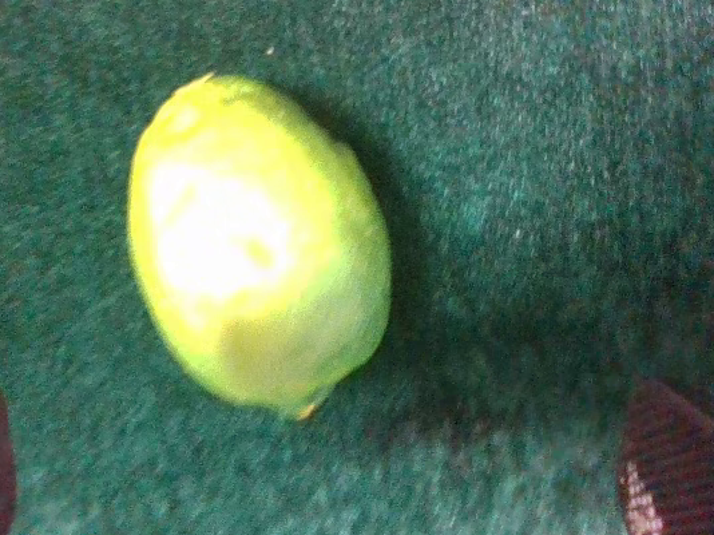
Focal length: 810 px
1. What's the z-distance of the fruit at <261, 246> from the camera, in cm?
18.3 cm, roughly.
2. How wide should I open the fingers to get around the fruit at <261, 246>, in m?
Around 0.078 m, I'd say.
